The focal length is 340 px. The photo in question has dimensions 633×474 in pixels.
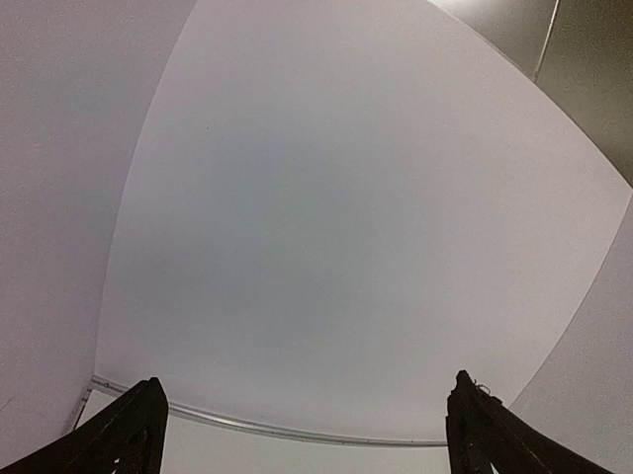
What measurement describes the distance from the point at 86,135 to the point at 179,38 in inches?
8.94

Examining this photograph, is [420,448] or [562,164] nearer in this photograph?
[562,164]

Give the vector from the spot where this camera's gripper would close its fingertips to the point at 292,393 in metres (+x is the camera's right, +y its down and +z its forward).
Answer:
(-0.034, 0.297, 0.572)

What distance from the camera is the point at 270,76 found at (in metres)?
0.46

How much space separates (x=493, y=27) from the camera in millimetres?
612

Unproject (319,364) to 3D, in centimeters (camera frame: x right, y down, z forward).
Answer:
(2.4, 27.2, 64.7)

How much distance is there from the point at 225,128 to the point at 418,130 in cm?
30.8

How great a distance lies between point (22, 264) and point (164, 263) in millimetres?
295

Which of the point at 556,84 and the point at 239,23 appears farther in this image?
the point at 556,84

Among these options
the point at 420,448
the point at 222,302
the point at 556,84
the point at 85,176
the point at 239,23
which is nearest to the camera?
the point at 85,176

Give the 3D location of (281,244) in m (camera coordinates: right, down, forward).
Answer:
(-0.043, 0.022, 0.550)

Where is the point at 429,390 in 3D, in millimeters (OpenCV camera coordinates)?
(300, 394, 731)

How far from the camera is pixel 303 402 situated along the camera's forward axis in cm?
68.0

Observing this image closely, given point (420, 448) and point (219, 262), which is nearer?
point (219, 262)

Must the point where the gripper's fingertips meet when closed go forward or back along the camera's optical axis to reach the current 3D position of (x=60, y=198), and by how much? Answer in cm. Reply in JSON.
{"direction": "forward", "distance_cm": 19.6}

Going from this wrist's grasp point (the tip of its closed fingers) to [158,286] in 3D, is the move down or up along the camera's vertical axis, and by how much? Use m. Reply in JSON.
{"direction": "down", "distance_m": 0.046}

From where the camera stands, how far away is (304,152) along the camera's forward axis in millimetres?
505

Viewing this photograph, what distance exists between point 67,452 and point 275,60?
503 mm

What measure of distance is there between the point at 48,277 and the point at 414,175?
55.2 cm

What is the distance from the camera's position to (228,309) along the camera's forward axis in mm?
576

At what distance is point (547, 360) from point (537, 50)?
880 millimetres

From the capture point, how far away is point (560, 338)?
0.78m

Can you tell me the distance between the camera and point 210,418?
0.64 meters

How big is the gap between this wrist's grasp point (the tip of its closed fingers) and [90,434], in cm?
6.3

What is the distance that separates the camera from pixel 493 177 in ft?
1.84

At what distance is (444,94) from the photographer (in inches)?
19.63

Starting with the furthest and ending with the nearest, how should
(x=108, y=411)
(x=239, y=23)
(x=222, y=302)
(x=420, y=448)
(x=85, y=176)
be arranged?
1. (x=420, y=448)
2. (x=222, y=302)
3. (x=239, y=23)
4. (x=85, y=176)
5. (x=108, y=411)
